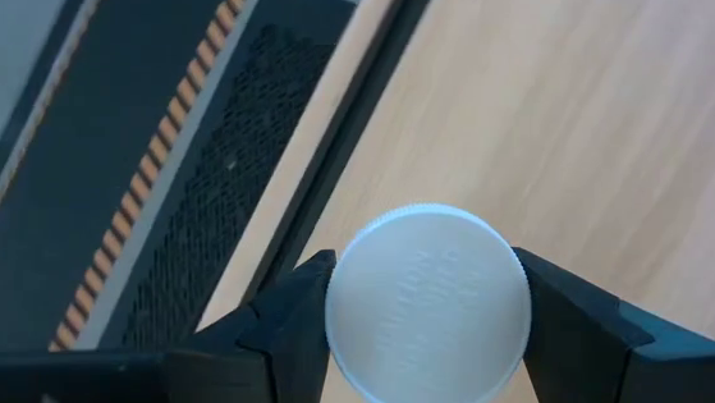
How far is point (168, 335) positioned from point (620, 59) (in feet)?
1.973

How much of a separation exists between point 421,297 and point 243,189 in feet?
1.663

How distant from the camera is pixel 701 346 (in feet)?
0.186

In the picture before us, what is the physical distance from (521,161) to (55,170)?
1372mm

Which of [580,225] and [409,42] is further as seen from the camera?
[409,42]

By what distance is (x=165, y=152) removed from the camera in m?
1.100

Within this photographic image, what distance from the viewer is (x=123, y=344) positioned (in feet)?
1.955

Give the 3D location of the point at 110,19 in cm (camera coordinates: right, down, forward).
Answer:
(-69.1, -51.0, 118.5)

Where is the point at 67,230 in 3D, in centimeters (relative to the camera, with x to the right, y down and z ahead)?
(-79.8, 8.1, 117.6)

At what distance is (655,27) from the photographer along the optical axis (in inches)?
6.61

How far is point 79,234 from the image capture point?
45.80 inches

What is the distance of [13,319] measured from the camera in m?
1.202

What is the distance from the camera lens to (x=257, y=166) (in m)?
0.560

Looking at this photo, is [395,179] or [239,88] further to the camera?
[239,88]

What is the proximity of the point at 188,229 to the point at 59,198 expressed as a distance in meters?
0.853

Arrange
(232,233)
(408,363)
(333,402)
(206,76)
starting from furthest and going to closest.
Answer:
(206,76)
(232,233)
(333,402)
(408,363)

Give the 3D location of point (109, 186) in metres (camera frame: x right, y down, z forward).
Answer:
(-0.673, -0.042, 1.156)

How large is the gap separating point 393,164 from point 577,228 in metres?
0.085

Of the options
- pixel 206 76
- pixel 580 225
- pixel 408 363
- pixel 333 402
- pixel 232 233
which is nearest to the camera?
pixel 408 363

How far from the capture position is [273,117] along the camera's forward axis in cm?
55.8

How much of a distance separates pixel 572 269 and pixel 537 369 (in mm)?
100

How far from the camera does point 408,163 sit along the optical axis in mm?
191

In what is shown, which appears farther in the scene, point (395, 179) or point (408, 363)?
point (395, 179)
